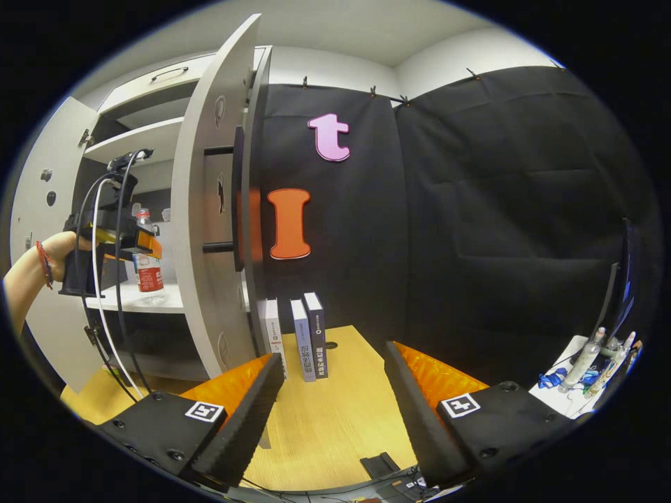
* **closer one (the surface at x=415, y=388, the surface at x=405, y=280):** The surface at x=415, y=388.
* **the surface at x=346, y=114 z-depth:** 34.7 inches.
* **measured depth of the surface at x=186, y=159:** 5.3 inches.
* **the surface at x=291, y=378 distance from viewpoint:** 21.6 inches.
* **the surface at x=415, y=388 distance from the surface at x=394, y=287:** 38.0 inches.
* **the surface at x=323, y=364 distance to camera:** 21.3 inches.
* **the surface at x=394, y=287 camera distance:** 39.7 inches.
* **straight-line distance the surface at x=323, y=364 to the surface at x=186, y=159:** 23.8 inches.
